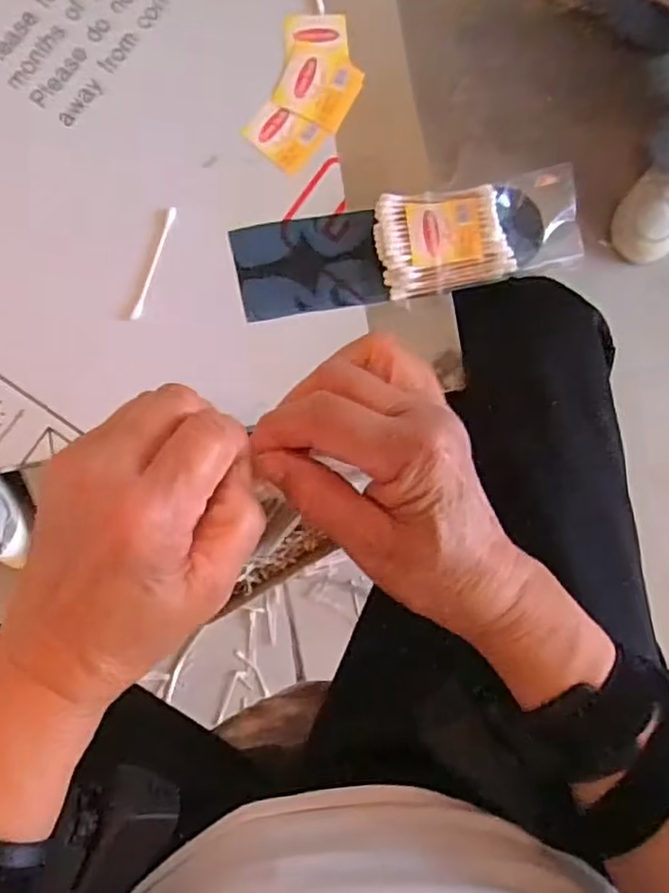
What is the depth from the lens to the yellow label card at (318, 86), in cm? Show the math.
Edges: (284, 63), (354, 103)
Actual span across the line of sight ≈ 5.2 cm
Span in the image = sqrt((354 - 284)^2 + (103 - 63)^2) = 81 px
Focal length ≈ 670 px
Depth = focal length * actual span / span in the image = 670 * 5.2 / 81 = 43.0 cm
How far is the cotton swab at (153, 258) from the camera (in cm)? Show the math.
Edges: (173, 206), (133, 321)
Actual span across the line of sight ≈ 7.4 cm
Span in the image = sqrt((173 - 133)^2 + (321 - 206)^2) = 122 px
Depth = focal length * actual span / span in the image = 670 * 7.4 / 122 = 40.6 cm
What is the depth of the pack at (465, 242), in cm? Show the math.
Edges: (375, 248), (576, 215)
Actual span across the line of sight ≈ 13.0 cm
Span in the image = sqrt((576 - 375)^2 + (248 - 215)^2) = 204 px
Depth = focal length * actual span / span in the image = 670 * 13.0 / 204 = 42.7 cm
